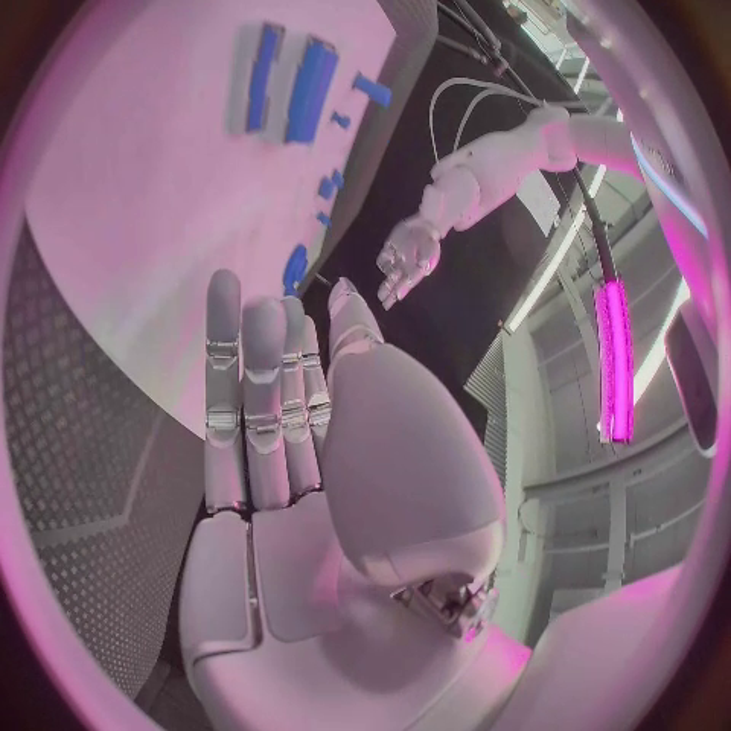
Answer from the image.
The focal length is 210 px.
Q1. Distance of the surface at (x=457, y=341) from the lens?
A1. around 115.7 centimetres

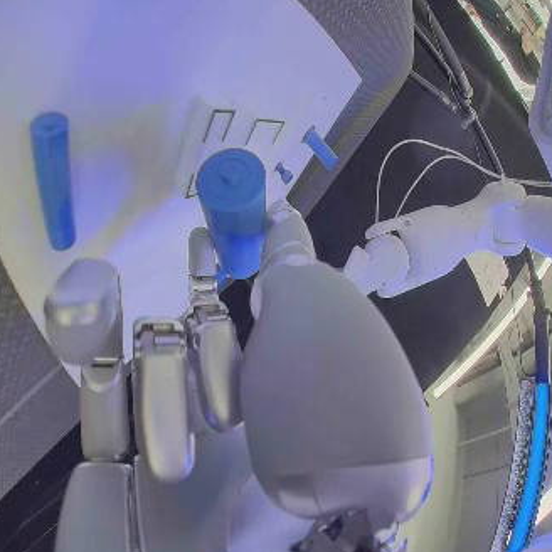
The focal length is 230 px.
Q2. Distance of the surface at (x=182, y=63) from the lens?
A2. around 8.4 centimetres

